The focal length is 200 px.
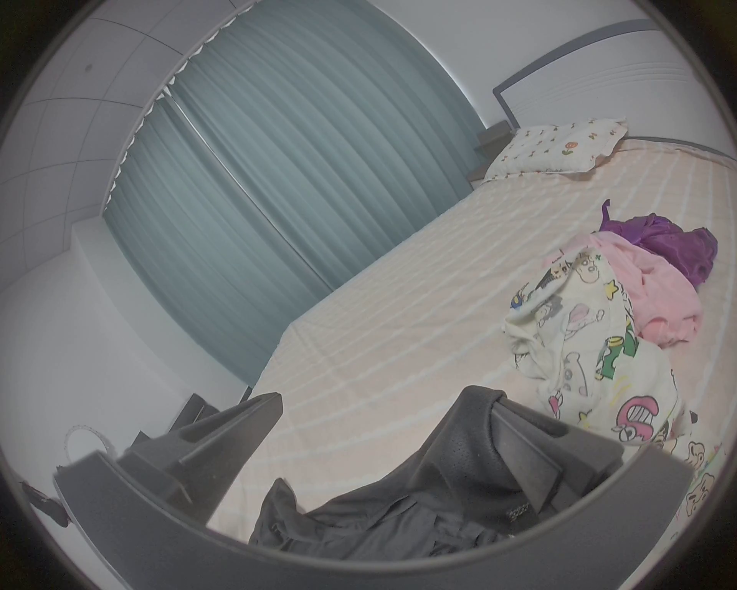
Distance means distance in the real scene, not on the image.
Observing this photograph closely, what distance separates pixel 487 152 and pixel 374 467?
1.81 meters

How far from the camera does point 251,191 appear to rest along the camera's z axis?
122.5 centimetres

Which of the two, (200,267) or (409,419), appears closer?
(409,419)

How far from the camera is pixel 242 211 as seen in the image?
4.197 ft

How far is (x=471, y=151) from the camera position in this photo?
1197 millimetres

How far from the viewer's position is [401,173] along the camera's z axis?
1.23 m

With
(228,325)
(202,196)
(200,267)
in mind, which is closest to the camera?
(202,196)

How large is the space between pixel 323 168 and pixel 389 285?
101.3 centimetres

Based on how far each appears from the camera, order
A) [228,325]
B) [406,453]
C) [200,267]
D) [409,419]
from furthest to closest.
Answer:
[228,325] > [200,267] > [409,419] > [406,453]

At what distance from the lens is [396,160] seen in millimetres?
1192

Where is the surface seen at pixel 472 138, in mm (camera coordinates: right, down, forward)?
(790, -1184, 1146)

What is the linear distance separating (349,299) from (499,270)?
0.65m

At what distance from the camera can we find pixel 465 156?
121.1 cm

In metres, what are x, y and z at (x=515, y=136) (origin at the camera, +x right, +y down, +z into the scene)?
(0.853, -0.920, 0.781)

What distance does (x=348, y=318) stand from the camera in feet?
2.48

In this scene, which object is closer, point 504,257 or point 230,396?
point 504,257

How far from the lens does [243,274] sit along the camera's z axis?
1.50 metres

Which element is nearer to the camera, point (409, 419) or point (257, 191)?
point (409, 419)

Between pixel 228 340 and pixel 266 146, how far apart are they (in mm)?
1819

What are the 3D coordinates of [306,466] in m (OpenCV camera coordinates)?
(-0.125, 0.346, 0.317)

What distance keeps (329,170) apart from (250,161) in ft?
1.97

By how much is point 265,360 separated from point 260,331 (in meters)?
0.39

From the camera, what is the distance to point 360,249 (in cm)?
144.7
